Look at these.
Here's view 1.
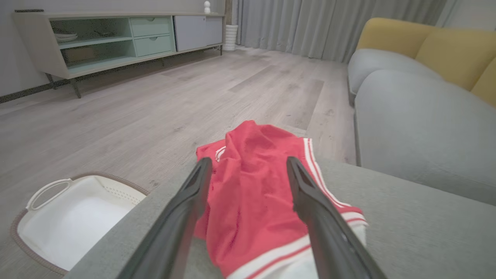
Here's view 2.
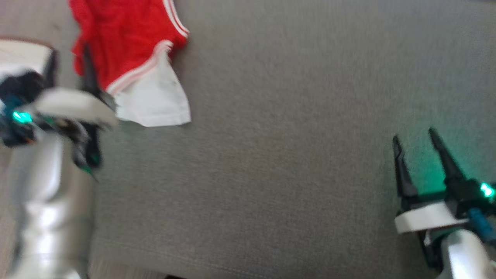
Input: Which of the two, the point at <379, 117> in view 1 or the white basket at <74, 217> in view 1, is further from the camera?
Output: the point at <379, 117> in view 1
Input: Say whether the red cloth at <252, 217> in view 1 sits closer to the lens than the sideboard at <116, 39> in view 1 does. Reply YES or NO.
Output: YES
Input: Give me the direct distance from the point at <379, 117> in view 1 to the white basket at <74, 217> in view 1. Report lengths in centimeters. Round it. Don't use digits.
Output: one hundred ten centimetres
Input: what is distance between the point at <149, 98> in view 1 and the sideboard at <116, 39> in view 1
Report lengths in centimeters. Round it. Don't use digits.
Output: fifty-six centimetres
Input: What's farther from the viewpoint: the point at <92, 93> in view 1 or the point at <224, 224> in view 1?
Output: the point at <92, 93> in view 1
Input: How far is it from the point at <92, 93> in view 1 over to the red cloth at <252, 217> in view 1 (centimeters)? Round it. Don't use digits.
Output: one hundred seventy-two centimetres
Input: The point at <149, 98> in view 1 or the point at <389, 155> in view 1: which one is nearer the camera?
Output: the point at <389, 155> in view 1
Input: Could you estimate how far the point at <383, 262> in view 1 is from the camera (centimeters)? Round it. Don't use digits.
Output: nineteen centimetres
